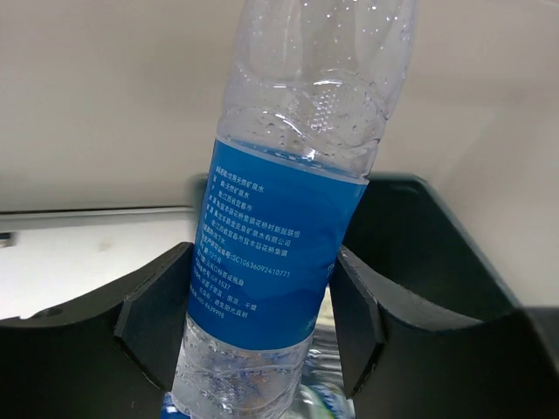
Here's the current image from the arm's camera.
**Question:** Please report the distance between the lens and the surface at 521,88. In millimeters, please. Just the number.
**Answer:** 782

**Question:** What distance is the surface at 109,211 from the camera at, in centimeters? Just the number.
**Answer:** 71.2

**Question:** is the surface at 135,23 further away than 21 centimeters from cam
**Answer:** Yes

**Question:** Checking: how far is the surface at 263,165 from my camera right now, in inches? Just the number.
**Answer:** 4.1

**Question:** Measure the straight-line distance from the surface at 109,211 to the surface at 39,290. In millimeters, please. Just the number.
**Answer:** 200

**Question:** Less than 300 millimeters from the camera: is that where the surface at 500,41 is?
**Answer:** No

